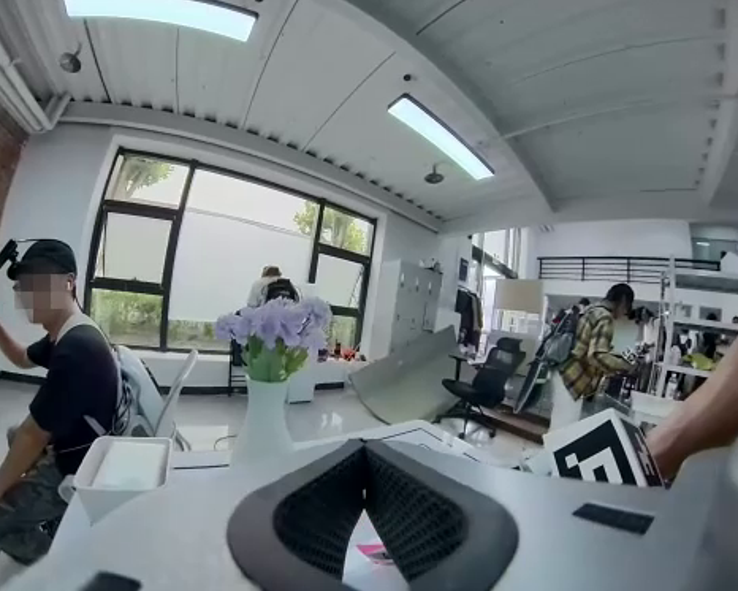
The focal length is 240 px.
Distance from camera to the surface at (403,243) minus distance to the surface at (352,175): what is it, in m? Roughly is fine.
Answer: 0.7 m behind.
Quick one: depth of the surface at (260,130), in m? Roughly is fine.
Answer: 2.2 m from the camera.
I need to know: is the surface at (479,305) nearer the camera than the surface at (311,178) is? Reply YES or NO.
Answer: NO.
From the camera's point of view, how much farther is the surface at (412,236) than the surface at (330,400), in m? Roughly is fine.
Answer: Around 1.3 m deeper.
